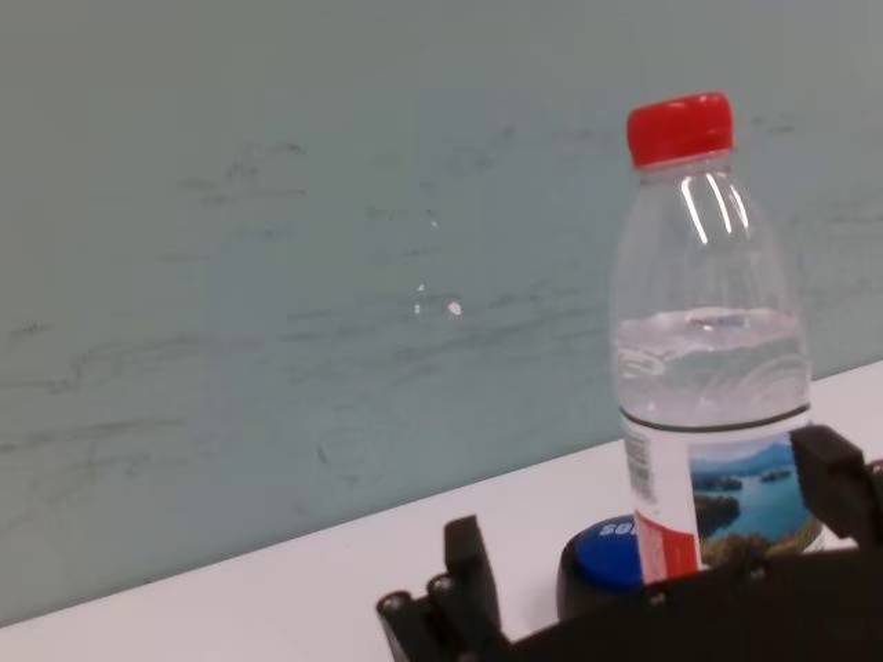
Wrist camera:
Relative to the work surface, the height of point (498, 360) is 7.9 cm.
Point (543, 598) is 0.0 cm above the work surface.
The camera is 22.5 cm above the work surface.
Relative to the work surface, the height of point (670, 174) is 20.7 cm.
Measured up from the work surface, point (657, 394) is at 13.9 cm.
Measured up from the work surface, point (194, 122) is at 25.5 cm.
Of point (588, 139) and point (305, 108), point (588, 139) is lower.
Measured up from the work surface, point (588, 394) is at 3.8 cm.
